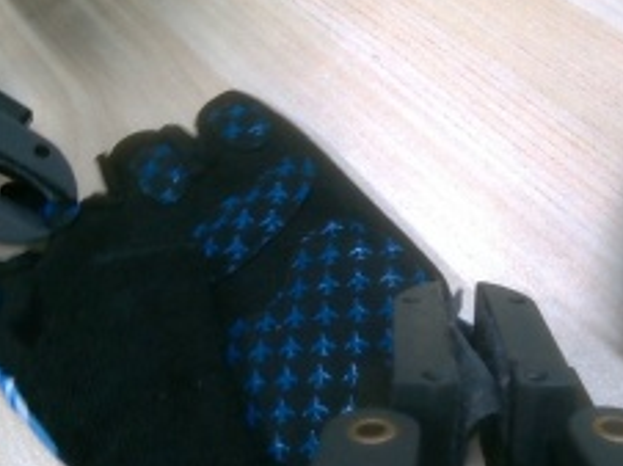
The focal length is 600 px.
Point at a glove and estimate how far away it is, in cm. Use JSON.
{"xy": [177, 337], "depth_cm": 11.4}
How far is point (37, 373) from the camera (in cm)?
11.7
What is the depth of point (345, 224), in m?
0.12
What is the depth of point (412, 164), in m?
0.14
